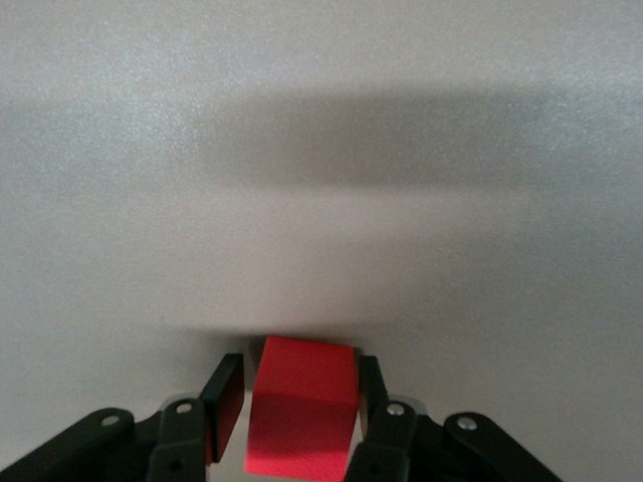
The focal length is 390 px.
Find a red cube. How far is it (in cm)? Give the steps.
Pixel: (304, 408)
Opposite edges: (251, 403), (356, 415)
Size in the image = √((356 − 251)² + (415 − 403)²) = 106 px
Real size ≈ 3.6 cm
Distance = focal length × real size / size in the image = 390 × 3.6 / 106 = 13.2 cm
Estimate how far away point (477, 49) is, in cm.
12.3
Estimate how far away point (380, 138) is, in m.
0.132
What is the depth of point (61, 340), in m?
0.155
